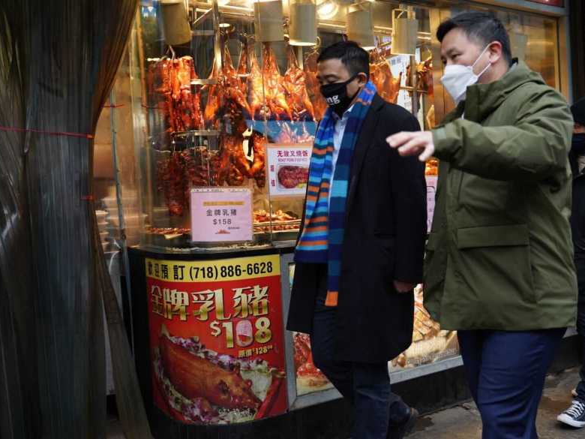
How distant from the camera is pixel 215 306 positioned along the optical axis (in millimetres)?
3475

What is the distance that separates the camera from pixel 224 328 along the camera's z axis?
3486mm

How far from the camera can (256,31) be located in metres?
4.14

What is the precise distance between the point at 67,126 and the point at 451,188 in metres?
1.71

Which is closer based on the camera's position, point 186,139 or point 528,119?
point 528,119

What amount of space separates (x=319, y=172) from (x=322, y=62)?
1.70ft

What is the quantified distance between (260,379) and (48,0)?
7.34 ft

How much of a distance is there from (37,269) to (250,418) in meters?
1.50

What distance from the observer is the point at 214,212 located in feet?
11.8

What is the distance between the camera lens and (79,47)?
9.11 ft

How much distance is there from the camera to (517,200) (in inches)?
83.5

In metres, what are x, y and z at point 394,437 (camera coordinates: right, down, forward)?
(0.51, 1.09, 3.08)

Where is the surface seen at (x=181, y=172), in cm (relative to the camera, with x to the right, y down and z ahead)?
(-69, -29, 386)

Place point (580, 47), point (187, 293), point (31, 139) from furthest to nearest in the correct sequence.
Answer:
1. point (580, 47)
2. point (187, 293)
3. point (31, 139)

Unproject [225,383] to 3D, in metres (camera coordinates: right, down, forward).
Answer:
(-0.38, 0.93, 3.50)

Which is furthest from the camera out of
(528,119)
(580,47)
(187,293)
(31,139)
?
(580,47)

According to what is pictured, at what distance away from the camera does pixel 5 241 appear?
2.66 m

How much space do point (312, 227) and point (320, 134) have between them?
461 millimetres

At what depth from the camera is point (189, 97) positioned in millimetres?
3900

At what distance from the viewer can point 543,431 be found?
12.7 feet

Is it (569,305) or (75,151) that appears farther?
(75,151)

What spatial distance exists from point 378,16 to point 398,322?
9.18ft

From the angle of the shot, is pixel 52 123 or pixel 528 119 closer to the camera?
pixel 528 119
